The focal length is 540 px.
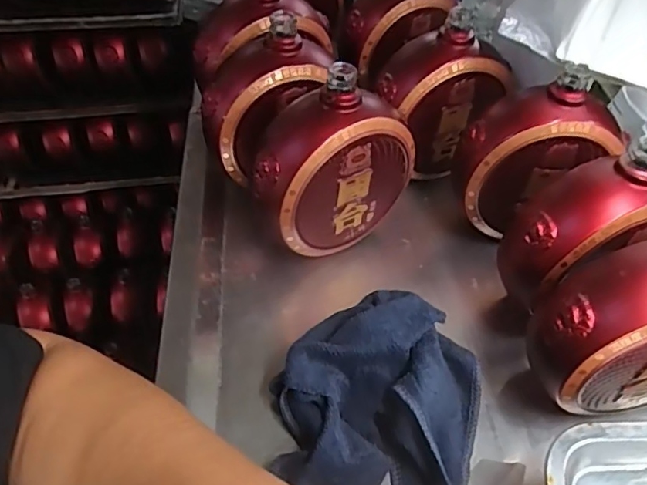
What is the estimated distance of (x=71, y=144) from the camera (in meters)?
1.136

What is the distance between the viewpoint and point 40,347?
280 mm

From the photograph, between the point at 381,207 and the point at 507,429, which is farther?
the point at 381,207

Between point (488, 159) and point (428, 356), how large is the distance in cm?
19.0

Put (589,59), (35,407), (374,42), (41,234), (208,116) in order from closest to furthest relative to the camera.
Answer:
1. (35,407)
2. (589,59)
3. (208,116)
4. (374,42)
5. (41,234)

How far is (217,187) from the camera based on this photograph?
1.672 feet

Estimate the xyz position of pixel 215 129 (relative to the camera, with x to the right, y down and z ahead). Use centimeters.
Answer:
(-9.5, -9.8, 48.3)

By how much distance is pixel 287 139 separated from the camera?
0.416m

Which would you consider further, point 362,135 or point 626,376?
point 362,135

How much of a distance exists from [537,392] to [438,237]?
0.573 ft

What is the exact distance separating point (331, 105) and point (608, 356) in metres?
0.246

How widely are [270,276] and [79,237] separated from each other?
767 mm

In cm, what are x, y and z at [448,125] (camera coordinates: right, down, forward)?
(11.5, -10.7, 49.8)

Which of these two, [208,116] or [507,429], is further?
[208,116]

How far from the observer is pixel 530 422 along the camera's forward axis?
37.7 cm

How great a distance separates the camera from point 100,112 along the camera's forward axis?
104.4 centimetres

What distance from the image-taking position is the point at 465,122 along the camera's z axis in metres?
0.500

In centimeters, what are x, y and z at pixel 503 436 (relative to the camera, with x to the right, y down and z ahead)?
(12.7, 13.8, 36.7)

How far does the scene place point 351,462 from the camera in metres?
0.322

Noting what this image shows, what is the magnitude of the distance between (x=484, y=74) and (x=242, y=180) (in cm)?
23.5

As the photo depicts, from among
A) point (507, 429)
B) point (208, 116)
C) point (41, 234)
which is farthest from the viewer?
point (41, 234)

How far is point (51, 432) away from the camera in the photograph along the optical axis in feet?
0.789

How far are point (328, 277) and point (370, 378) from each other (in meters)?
0.146
